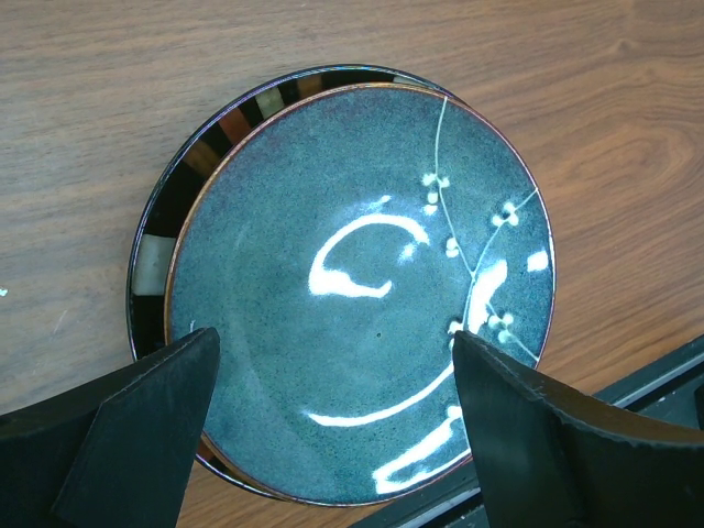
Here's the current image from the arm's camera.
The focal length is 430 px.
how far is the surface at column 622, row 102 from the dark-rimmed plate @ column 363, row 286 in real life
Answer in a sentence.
Measured point to point, the dark-rimmed plate @ column 363, row 286 and the surface at column 622, row 102 are 24 cm apart.
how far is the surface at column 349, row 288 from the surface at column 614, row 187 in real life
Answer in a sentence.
Measured point to point, the surface at column 614, row 187 and the surface at column 349, row 288 are 23 cm apart.
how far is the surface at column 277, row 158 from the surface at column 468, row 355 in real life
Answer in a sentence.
Measured point to point, the surface at column 468, row 355 and the surface at column 277, row 158 are 11 cm apart.
